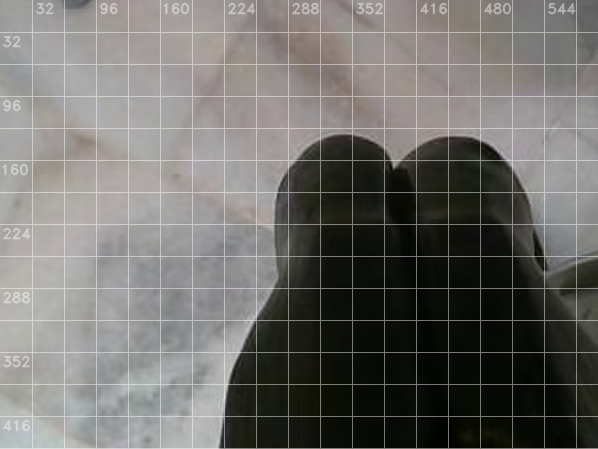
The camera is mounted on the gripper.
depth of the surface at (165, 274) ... 66 centimeters
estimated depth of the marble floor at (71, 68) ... 65 centimeters
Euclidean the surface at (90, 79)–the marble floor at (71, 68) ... 2 centimeters
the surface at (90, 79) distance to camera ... 65 centimeters
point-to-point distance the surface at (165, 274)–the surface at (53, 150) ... 15 centimeters
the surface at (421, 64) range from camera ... 60 centimeters
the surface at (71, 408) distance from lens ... 68 centimeters
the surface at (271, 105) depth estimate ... 63 centimeters
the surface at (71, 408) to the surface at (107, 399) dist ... 3 centimeters
